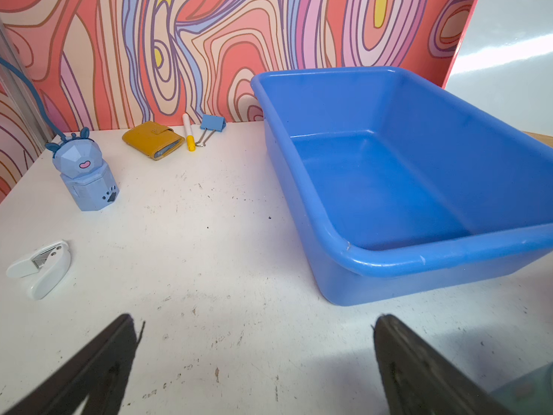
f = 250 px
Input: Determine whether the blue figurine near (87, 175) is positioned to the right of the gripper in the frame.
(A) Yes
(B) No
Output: (B)
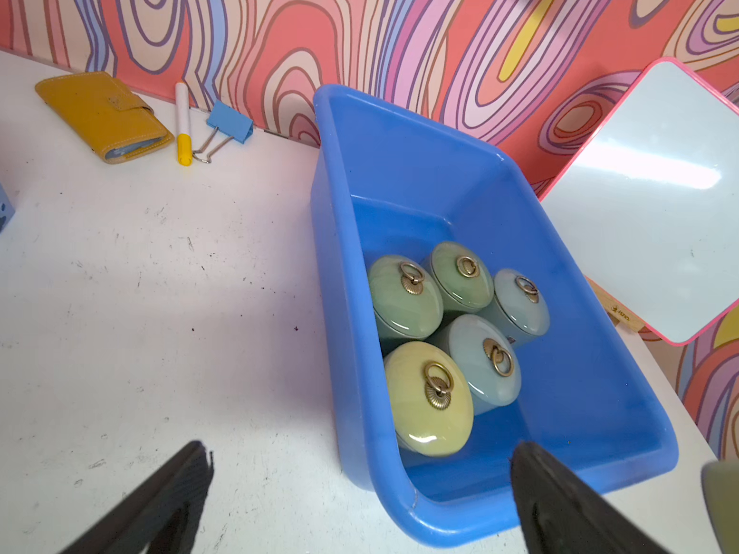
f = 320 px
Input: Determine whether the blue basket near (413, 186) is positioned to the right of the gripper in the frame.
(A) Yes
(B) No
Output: (A)
